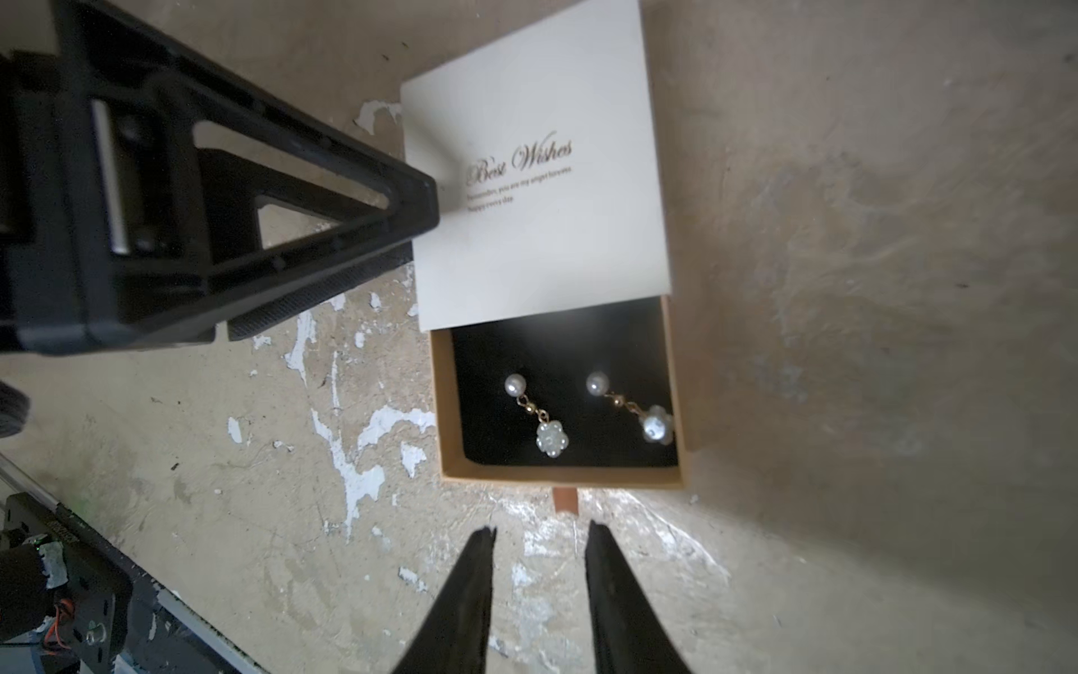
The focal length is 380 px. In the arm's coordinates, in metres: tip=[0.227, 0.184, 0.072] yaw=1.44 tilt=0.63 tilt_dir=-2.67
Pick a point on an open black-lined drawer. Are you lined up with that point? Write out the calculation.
Open black-lined drawer: at (560, 476)
Spot straight below the gripper: (598, 475)
Offset right in the image ≈ -0.007 m
Offset up in the image ≈ 0.006 m
Image right, in the arm's axes = (cos(yaw), sin(yaw)) = (cos(1.44), sin(1.44)) = (0.130, 0.991)
Image up, in the arm's axes = (-sin(yaw), cos(yaw)) = (-0.991, 0.130)
Move = offset right · image right + offset up · image up = -0.007 · (0.130, 0.991) + 0.006 · (-0.991, 0.130) = (-0.007, -0.006) m
Goal = tip + move = (0.227, 0.184) + (-0.007, -0.006) = (0.220, 0.178) m
Length of the move = √((-0.007)² + (-0.006)²) = 0.009 m
Lined up (within 0.02 m)? 0.009 < 0.02, so yes
